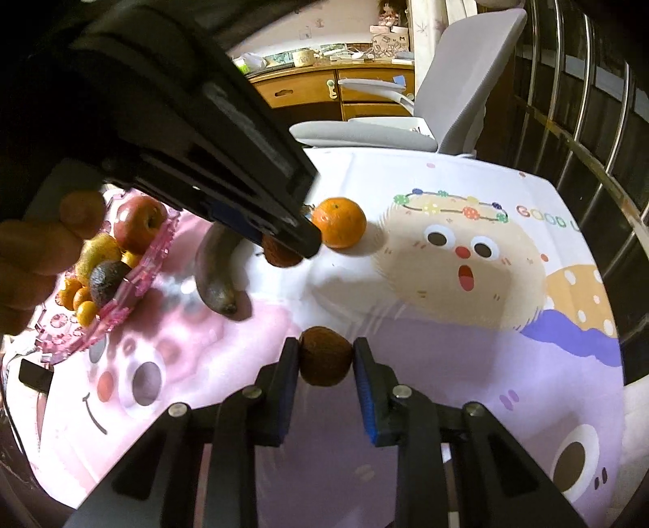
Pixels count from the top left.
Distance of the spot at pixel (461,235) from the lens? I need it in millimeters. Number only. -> 205
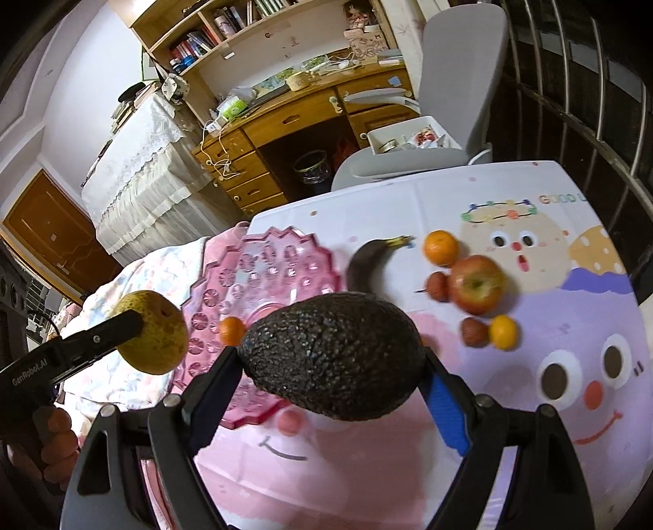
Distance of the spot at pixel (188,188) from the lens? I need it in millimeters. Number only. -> 1224
